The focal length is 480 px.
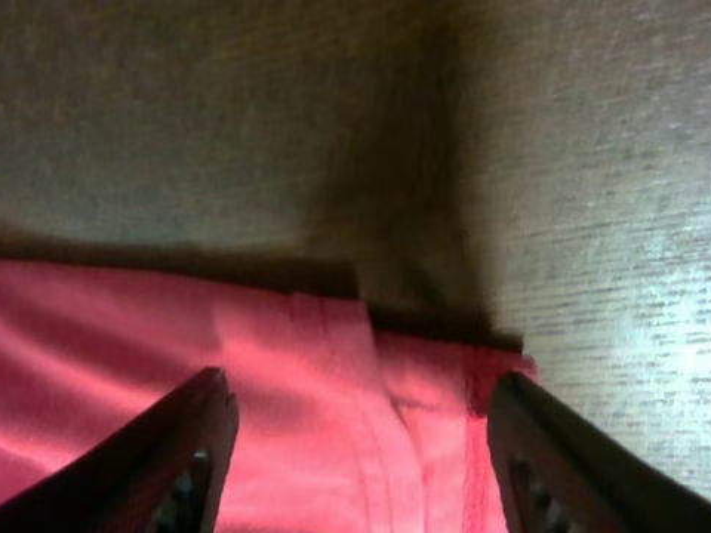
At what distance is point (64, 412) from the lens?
0.403ft

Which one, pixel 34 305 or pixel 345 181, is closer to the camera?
pixel 345 181

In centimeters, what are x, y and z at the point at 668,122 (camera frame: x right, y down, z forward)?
(4.9, -2.3, 7.4)

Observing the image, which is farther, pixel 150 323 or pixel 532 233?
pixel 150 323

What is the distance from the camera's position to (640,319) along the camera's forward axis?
3.59 inches

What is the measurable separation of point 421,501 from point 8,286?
114 millimetres

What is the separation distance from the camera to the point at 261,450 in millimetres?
120

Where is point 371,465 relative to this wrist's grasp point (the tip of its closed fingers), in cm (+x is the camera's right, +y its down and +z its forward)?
(0.3, 1.5, 2.4)

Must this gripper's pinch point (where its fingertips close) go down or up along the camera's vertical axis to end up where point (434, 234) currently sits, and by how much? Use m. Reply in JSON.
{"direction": "up", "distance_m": 0.041}

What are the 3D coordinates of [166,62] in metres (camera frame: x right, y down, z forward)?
(-0.033, -0.036, 0.084)

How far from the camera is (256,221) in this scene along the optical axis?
97mm

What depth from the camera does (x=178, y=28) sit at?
81 mm

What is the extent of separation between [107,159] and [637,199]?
3.91 inches

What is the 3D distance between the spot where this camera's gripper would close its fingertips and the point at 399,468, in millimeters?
29

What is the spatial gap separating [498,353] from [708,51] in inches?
2.48

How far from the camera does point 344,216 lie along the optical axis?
3.65 inches

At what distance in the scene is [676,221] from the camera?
81 millimetres

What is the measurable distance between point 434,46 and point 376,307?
0.051 meters

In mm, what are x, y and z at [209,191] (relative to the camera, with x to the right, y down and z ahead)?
(-29, -15, 95)

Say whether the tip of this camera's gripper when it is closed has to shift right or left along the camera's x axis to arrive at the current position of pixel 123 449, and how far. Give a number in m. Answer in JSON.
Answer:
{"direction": "left", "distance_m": 0.031}

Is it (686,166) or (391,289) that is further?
(391,289)

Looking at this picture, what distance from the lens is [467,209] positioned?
8.7 centimetres

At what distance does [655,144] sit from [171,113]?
0.274ft

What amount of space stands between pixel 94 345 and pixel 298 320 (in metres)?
0.053

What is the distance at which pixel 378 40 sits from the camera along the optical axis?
0.076 meters
